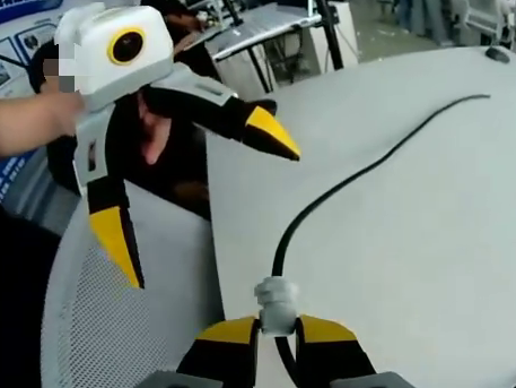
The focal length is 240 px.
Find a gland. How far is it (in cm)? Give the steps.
Pixel: (277, 307)
Edge pixels: (259, 307), (297, 305)
Apparent span = sqrt((297 - 259)^2 + (307 - 305)^2) = 38 px
True span ≈ 1.9 cm
Depth = focal length * true span / apparent span = 240 * 1.9 / 38 = 12.0 cm
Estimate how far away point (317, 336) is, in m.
0.084
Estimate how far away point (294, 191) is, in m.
0.324
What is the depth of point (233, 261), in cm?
28.6
